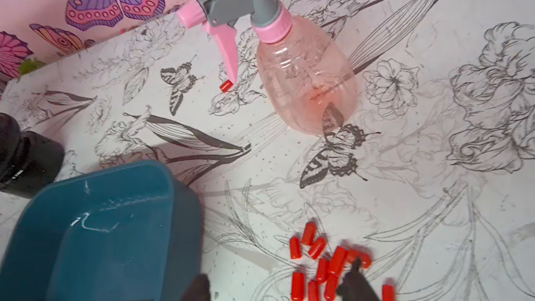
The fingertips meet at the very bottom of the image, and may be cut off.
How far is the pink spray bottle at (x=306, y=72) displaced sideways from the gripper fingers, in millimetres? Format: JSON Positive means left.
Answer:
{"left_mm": -23}
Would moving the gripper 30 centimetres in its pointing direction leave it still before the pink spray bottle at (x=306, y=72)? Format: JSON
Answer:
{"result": false}
